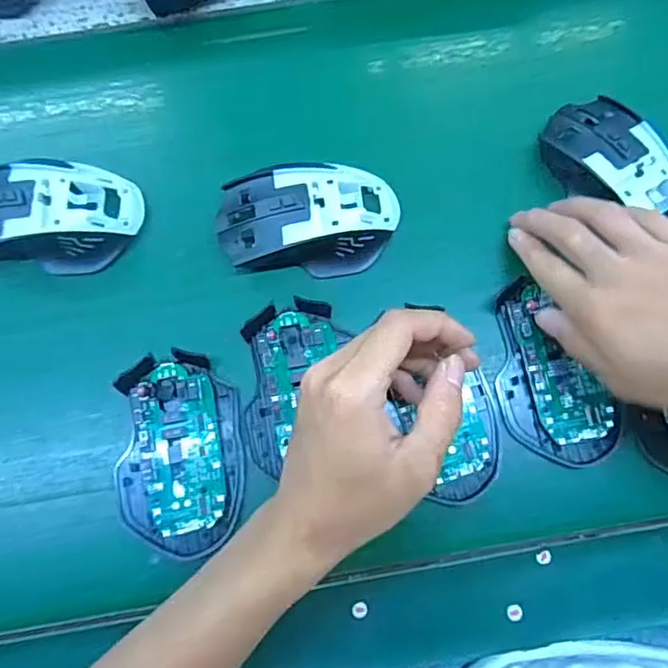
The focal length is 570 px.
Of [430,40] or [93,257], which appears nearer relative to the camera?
[93,257]

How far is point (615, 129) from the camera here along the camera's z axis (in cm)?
35.6

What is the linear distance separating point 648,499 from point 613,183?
7.55 inches

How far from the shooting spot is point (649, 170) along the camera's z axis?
348 millimetres

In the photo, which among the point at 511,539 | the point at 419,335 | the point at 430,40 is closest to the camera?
the point at 419,335

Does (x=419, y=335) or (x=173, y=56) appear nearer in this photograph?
(x=419, y=335)

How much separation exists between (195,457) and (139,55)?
0.974ft

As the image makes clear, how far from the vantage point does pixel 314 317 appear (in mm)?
361

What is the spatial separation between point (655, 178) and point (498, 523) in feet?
0.763

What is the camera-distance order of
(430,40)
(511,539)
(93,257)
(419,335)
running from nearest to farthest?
(419,335) → (511,539) → (93,257) → (430,40)

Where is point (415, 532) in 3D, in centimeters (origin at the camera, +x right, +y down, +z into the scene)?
(4.8, 11.5, 33.4)

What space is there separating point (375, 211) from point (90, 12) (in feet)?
0.903

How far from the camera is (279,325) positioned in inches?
14.07

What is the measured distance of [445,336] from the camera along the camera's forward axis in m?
0.270

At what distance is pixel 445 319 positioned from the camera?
0.271 m

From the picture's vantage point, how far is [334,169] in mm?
361

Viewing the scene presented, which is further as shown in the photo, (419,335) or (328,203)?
(328,203)

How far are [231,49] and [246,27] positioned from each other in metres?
0.022

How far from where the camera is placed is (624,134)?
352 millimetres

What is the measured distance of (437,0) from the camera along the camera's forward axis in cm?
42.2

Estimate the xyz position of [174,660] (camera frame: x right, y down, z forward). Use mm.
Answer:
(-72, 147, 265)

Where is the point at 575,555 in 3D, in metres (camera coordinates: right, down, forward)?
(0.143, 0.131, 0.338)

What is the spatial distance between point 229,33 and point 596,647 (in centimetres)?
54.1
